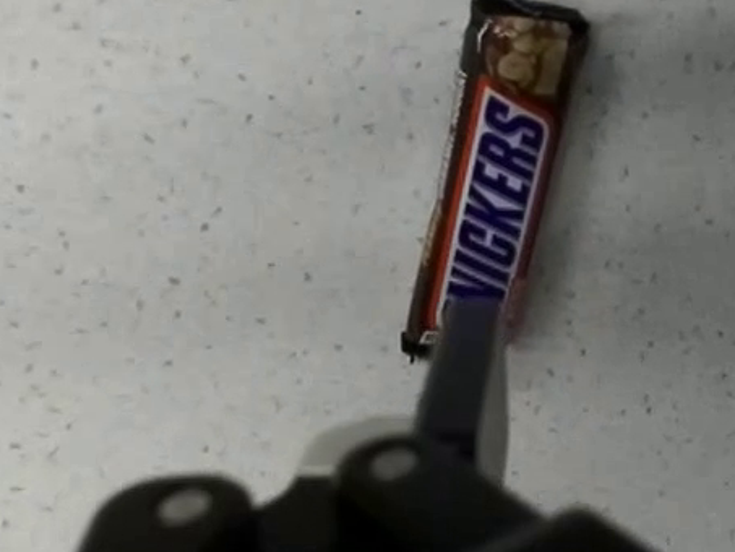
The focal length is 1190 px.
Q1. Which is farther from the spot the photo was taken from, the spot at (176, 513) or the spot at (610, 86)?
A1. the spot at (610, 86)

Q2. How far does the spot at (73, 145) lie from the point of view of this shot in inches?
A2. 14.0 inches

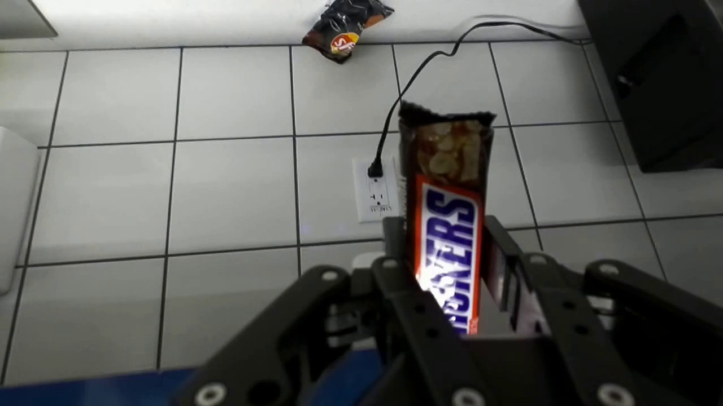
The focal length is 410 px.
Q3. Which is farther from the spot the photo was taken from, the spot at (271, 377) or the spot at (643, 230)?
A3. the spot at (643, 230)

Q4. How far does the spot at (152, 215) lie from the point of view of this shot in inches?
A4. 26.1 inches

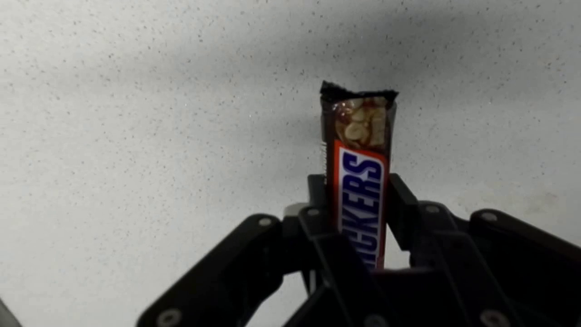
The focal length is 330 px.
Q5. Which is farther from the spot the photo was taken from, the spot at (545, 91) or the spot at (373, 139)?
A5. the spot at (545, 91)

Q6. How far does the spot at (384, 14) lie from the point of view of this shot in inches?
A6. 11.6 inches

